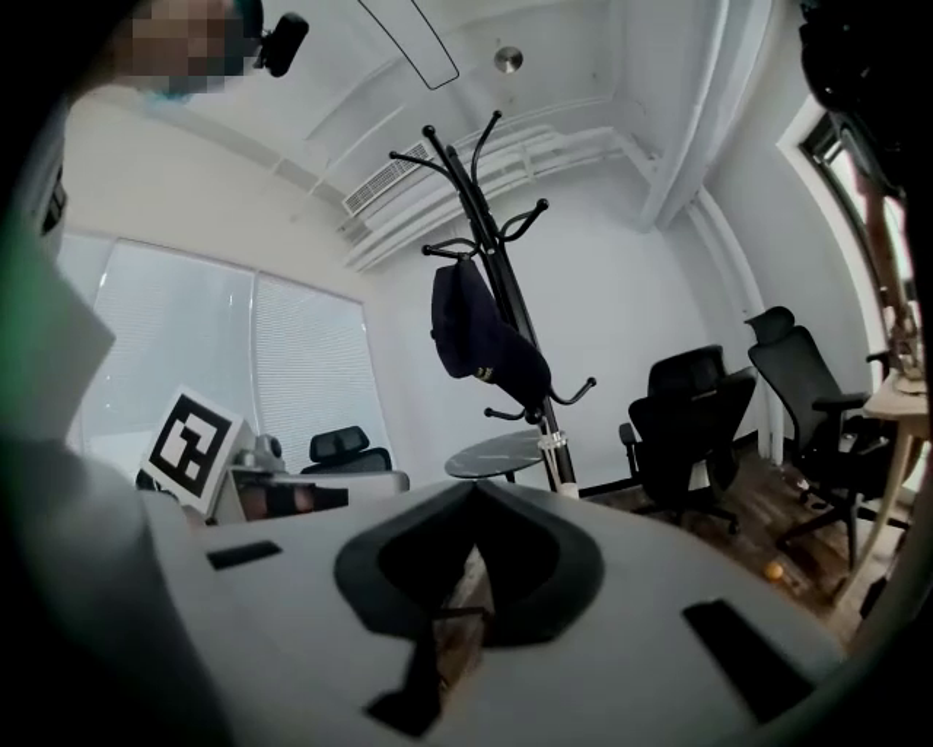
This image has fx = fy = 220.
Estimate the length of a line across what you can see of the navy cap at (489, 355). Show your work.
Physical size: about 29.2 cm
Opposite edges: (434, 281), (537, 420)
Size in the image = sqrt((537 - 434)^2 + (420 - 281)^2) = 173 px
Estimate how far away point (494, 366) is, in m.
0.325
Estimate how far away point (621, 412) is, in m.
1.454
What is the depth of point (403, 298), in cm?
229.2
